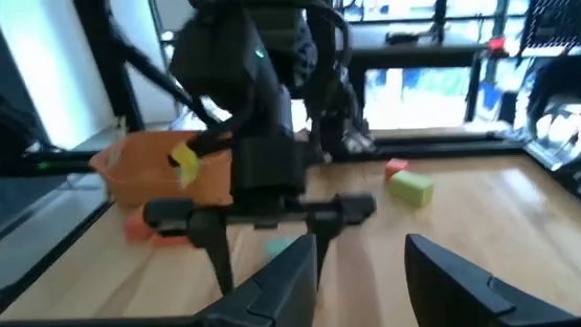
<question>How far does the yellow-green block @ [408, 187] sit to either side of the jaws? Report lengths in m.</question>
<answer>right: 0.101 m</answer>
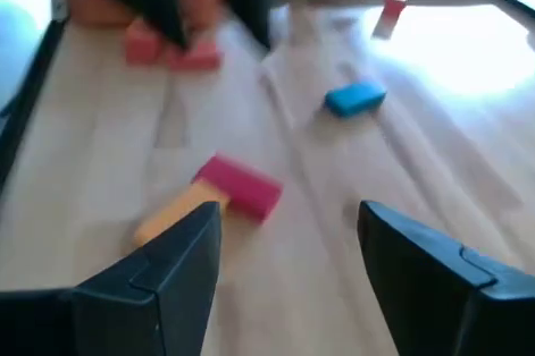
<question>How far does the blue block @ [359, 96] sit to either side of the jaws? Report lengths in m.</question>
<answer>right: 0.088 m</answer>
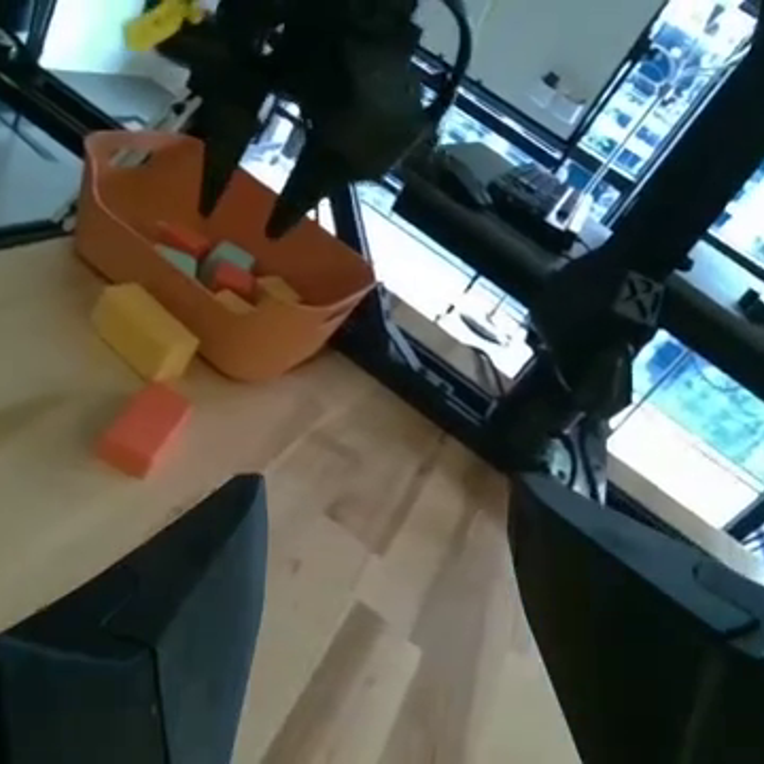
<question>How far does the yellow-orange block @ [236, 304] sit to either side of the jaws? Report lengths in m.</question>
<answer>left: 0.073 m</answer>
